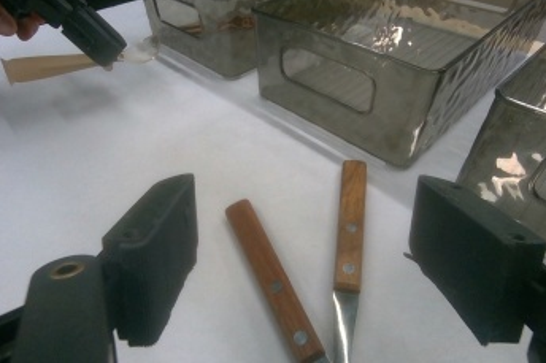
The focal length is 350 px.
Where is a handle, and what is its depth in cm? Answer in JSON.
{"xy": [302, 338], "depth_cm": 15.1}
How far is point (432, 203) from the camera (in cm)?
9.2
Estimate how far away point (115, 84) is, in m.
0.338
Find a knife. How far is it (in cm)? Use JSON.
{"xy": [353, 175], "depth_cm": 22.5}
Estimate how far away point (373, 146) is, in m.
0.246
